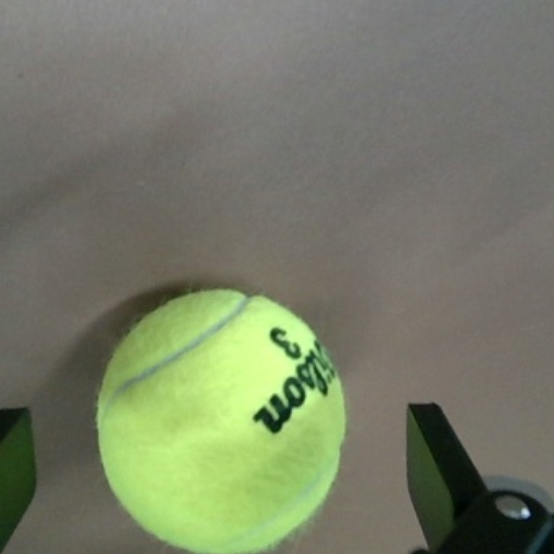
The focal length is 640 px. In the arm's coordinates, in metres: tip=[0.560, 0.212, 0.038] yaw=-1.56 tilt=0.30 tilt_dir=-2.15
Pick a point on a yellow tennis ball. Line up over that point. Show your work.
Yellow tennis ball: at (220, 417)
Spot straight below the gripper: (220, 416)
Offset right in the picture ≈ -0.002 m
Offset up in the picture ≈ 0.007 m
Picture right, in the arm's axes = (cos(yaw), sin(yaw)) = (cos(-1.56), sin(-1.56)) = (0.011, -1.000)
Picture up, in the arm's axes = (-sin(yaw), cos(yaw)) = (1.000, 0.011)
Move = offset right * picture right + offset up * picture up = -0.002 * (0.011, -1.000) + 0.007 * (1.000, 0.011) = (0.007, 0.002) m
Goal = tip + move = (0.560, 0.212) + (0.007, 0.002) = (0.567, 0.214) m
Length of the move = sqrt(0.007^2 + 0.002^2) = 0.007 m
Lined up before the move (within 0.02 m)? 0.007 < 0.02, so yes
